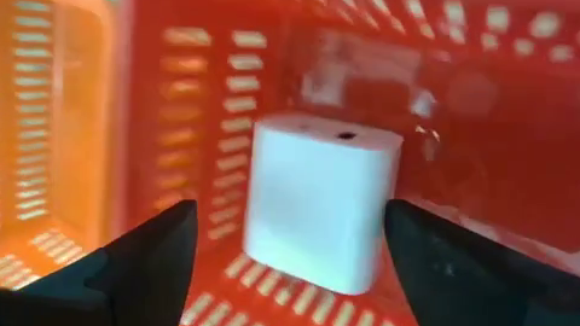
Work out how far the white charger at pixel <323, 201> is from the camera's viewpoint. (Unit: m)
About 0.102 meters.
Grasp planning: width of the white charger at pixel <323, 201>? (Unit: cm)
About 3.7 centimeters.
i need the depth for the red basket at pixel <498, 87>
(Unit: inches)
About 4.2 inches.
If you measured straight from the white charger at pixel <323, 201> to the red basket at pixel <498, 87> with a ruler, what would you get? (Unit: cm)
About 5.8 centimeters.
